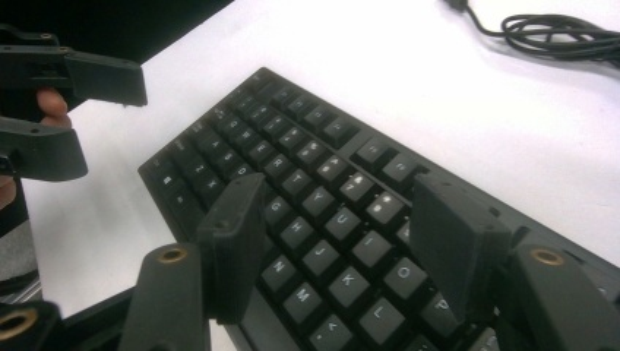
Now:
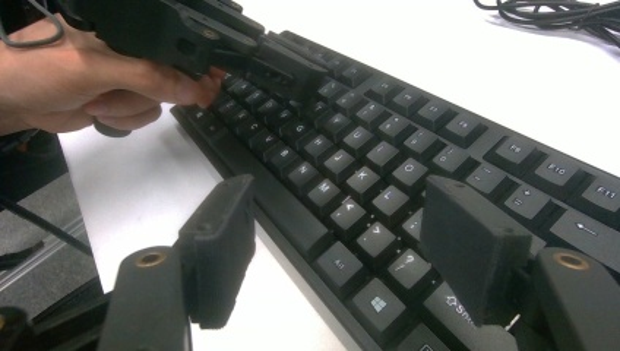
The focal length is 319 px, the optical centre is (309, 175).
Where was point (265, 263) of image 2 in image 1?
out of view
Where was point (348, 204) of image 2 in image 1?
[332, 321]
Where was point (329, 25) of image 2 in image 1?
[313, 54]
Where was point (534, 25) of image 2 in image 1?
[549, 56]
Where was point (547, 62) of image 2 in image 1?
[567, 105]
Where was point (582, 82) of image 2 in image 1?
[613, 134]
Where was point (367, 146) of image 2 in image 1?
[354, 235]
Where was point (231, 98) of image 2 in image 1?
[203, 157]
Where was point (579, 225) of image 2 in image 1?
out of view
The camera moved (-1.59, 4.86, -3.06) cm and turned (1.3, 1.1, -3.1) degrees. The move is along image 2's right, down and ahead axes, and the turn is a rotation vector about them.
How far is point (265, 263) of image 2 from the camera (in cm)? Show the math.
In image 1: out of view, so can't triangulate
Estimated depth ≈ 17.4 cm
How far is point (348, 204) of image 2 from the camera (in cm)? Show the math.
In image 1: (332, 321)
Lens distortion: small
With the camera's turn undone = (332, 321) rotated by (-1.3, -1.1, 3.1) degrees = (318, 331)
Parallax in y = 331 - 204 = 127 px
Pixels from centre = 331 - 175 = 156 px
Depth = (focal length * move down - pixels from centre * move ahead) / parallax = (319 * 4.86 - 156 * (-3.06)) / 127 = (1550.34 - (-477.36)) / 127 = 2027.7 / 127 = 16.0 cm
